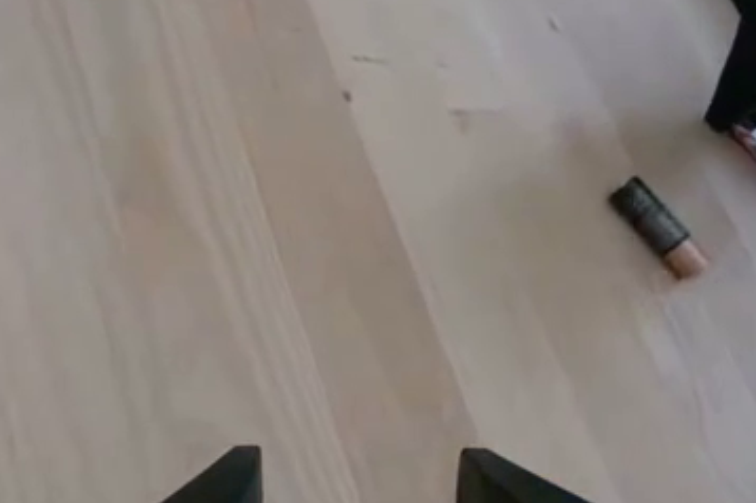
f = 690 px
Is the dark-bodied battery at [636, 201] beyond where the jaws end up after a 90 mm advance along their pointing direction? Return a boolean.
true
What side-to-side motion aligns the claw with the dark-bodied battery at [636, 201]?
5 in right
